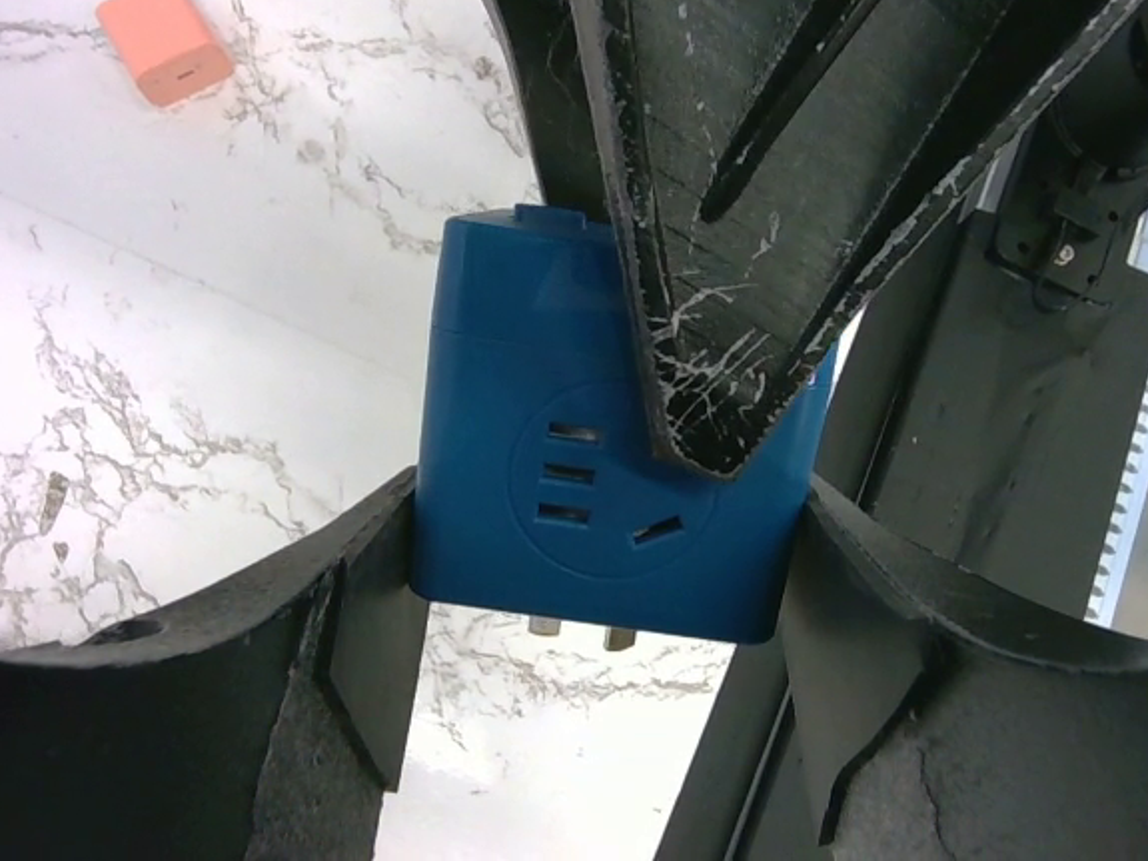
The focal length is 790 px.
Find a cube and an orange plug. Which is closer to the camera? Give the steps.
Cube: pixel (564, 482), depth ≈ 11.7 cm
Orange plug: pixel (164, 38), depth ≈ 35.5 cm
Comparison: 11.7 < 35.5
Closer to the camera: cube
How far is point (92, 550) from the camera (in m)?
0.331
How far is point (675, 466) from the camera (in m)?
0.116
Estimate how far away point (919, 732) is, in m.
0.077
